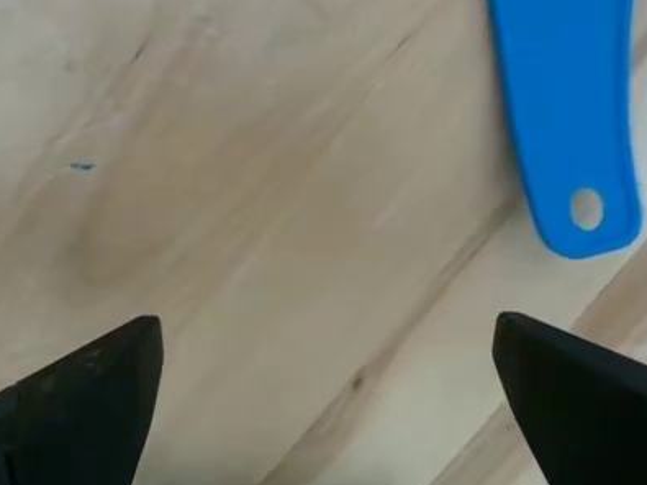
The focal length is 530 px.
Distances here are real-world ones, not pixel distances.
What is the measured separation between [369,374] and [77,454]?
89 mm

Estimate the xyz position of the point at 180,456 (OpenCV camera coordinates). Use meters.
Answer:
(-0.037, 0.056, 0.135)

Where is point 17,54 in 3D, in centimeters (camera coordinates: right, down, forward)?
(-5.9, -3.6, 9.7)

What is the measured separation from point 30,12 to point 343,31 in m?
0.062

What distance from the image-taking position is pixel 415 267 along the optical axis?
0.453 ft

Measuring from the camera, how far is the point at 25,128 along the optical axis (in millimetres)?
102

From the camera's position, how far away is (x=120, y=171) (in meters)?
0.109

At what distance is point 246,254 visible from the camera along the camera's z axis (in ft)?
0.405

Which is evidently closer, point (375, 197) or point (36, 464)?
point (36, 464)

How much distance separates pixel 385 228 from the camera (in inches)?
5.19

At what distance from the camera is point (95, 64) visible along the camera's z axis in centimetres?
10.2

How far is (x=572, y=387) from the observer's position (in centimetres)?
8.6

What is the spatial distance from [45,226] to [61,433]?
0.059m

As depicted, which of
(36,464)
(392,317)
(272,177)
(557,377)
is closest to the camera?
(36,464)

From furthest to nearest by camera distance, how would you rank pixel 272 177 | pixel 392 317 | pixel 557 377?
pixel 392 317, pixel 272 177, pixel 557 377

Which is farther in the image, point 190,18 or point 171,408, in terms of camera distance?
point 171,408

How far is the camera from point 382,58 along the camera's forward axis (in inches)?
4.69

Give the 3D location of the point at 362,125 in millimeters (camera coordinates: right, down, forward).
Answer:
(9, -27, 122)

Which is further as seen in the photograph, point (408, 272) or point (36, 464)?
point (408, 272)

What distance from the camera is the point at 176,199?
0.115 m

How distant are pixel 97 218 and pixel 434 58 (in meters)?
0.083

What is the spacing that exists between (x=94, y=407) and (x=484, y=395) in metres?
0.119
